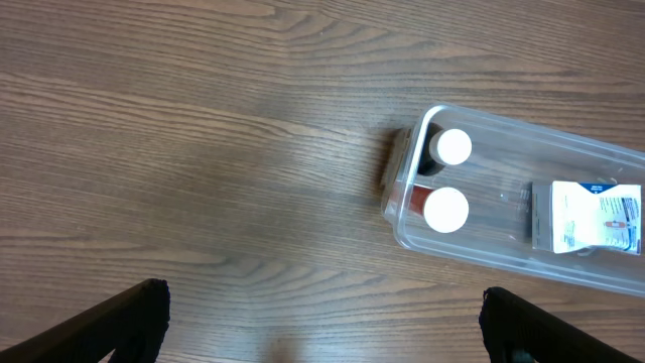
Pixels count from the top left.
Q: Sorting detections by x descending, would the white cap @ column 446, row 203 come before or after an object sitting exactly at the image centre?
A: before
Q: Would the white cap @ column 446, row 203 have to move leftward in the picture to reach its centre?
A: yes
